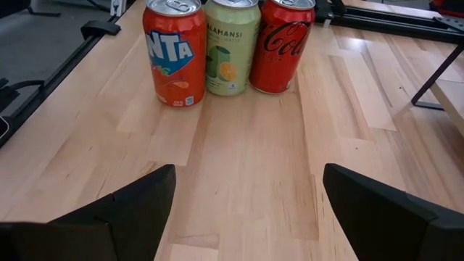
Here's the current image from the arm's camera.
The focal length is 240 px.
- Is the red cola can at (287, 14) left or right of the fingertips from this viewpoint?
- Right
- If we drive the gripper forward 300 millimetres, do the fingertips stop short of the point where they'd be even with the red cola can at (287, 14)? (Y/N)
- N
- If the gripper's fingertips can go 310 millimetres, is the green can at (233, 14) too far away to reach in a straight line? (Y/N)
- N
